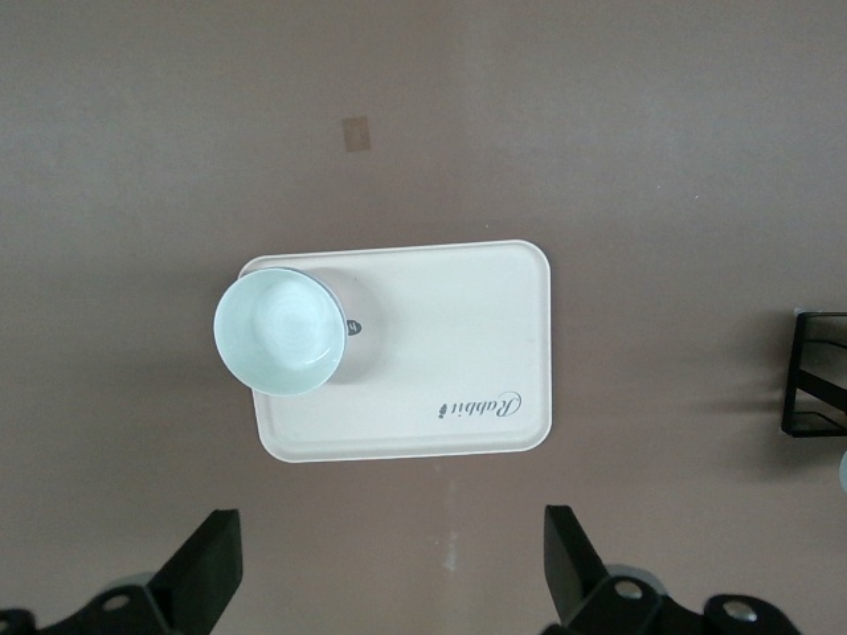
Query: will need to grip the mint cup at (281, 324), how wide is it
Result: about 11.7 cm
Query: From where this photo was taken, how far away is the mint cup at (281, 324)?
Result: about 49.8 cm
